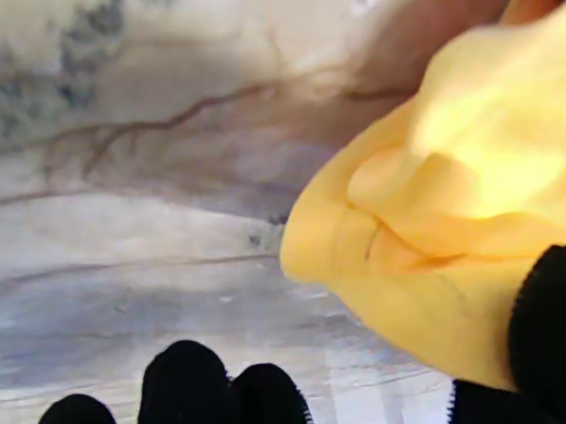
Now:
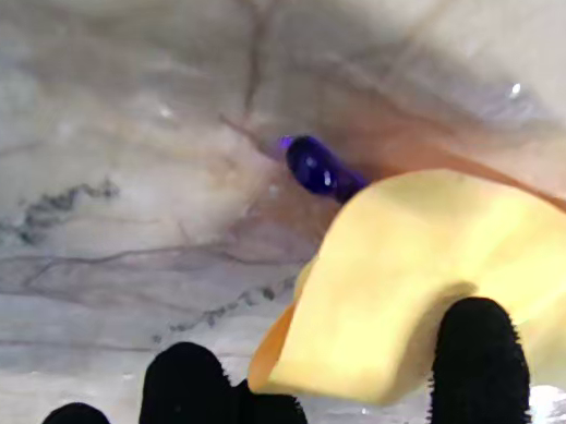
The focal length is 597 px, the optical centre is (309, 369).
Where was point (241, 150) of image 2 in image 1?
out of view
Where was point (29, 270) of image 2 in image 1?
[86, 152]
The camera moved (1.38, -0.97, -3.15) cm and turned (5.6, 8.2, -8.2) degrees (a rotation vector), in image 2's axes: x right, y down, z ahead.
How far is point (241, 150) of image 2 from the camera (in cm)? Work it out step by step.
Same point in image 1: out of view, so can't triangulate
Depth ~ 9.8 cm
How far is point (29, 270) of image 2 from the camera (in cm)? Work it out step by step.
Same point in image 1: (86, 152)
Lens distortion: small
With the camera's turn undone = (86, 152) rotated by (-5.6, -8.2, 8.2) degrees = (23, 169)
Disparity in y = 169 - 270 = -101 px
Pixels from centre = 169 - 369 = -200 px
Depth = (focal length * move down - pixels from centre * move ahead) / disparity = (597 * (-0.97) - (-200) * (-3.15)) / (-101) = (-579.09 - 630) / (-101) = -1209.09 / (-101) = 12.0 cm
